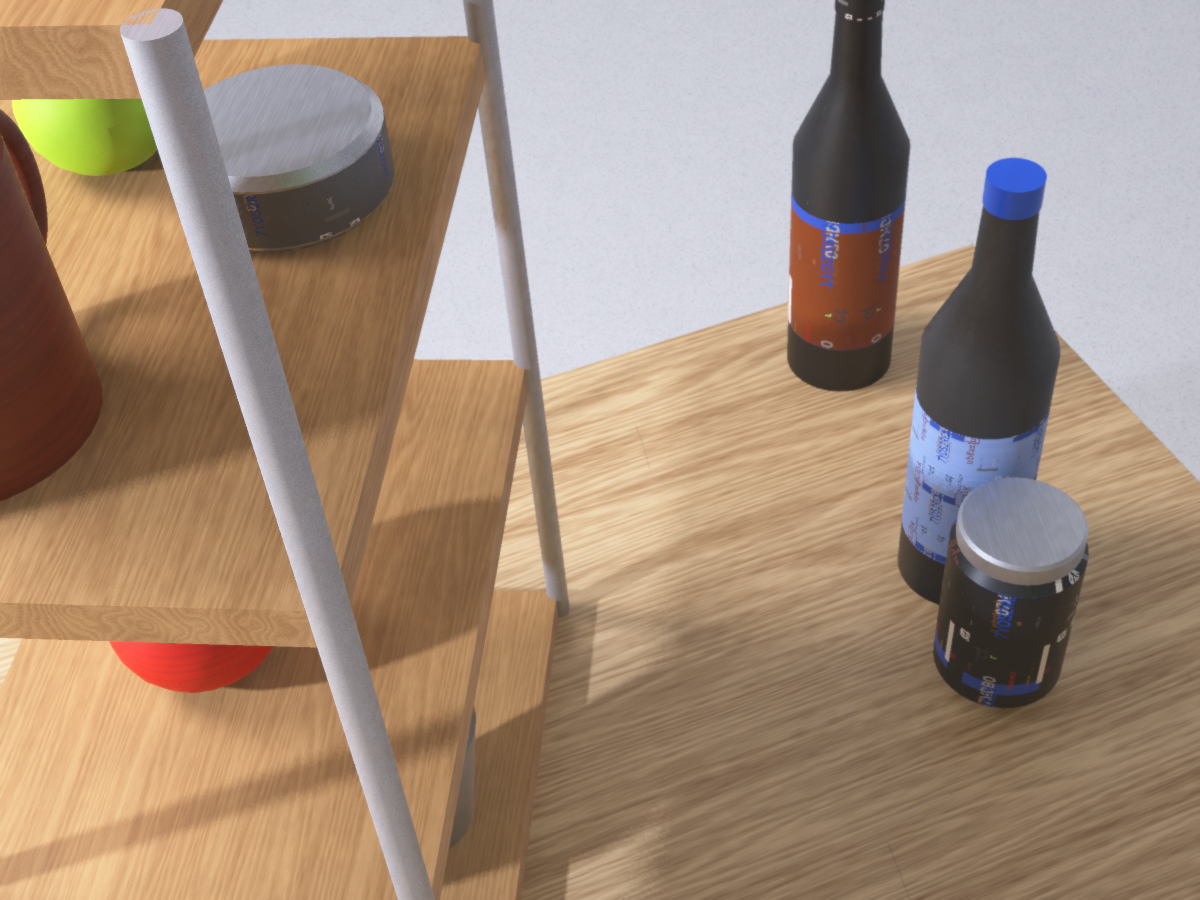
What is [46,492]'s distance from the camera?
0.51 meters

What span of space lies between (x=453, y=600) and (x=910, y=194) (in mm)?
1841

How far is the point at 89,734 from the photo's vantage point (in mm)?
677

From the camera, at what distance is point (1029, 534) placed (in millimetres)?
835

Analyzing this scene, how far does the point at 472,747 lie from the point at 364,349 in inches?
12.53

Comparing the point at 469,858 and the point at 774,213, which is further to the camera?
the point at 774,213

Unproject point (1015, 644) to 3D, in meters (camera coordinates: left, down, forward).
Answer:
(-0.232, 0.109, 0.859)

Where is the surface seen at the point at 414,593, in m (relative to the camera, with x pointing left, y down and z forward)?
(0.087, 0.067, 0.722)

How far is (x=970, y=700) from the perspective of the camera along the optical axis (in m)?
0.91

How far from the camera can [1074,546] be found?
2.714ft

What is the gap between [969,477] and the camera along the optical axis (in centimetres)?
88.1

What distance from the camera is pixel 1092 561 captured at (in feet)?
3.23

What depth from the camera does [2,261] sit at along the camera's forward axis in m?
0.47

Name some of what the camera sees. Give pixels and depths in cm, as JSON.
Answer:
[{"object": "jar", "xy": [1010, 591], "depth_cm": 83.2}, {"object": "bottle", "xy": [980, 376], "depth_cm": 83.0}]

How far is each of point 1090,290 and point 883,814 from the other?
1525mm

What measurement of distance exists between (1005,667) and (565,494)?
325 millimetres

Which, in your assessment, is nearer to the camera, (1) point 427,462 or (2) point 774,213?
(1) point 427,462

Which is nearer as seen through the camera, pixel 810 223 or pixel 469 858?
pixel 469 858
